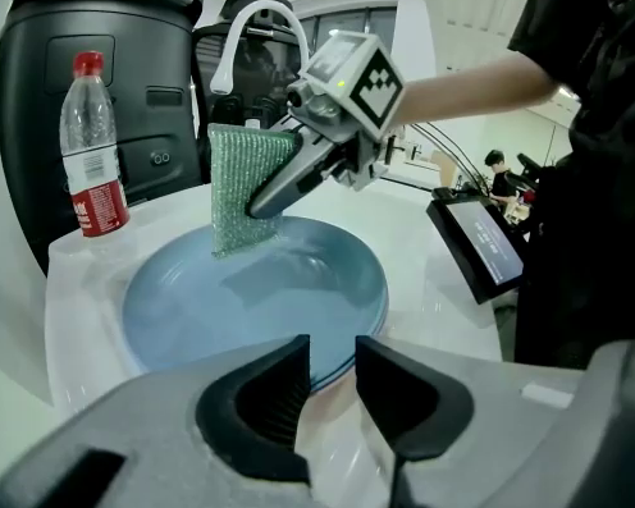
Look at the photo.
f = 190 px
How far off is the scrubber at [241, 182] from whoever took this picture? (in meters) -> The depth is 0.16m.
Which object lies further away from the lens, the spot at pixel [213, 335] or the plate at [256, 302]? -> The plate at [256, 302], by depth.
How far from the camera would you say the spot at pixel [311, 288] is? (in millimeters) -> 204mm from the camera.
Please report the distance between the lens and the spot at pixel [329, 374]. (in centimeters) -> Maybe 11cm.
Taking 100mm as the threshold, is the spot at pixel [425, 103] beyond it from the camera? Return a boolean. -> true
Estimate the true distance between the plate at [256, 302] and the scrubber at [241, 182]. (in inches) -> About 5in apart.
